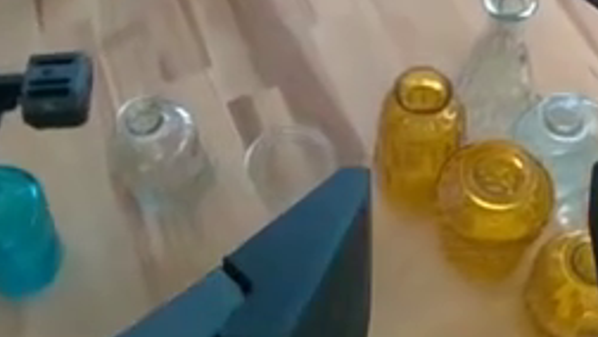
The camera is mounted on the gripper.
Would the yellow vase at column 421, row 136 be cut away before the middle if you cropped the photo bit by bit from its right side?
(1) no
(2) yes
(2) yes
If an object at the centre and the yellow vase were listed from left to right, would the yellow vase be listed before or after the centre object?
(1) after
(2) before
(1) after
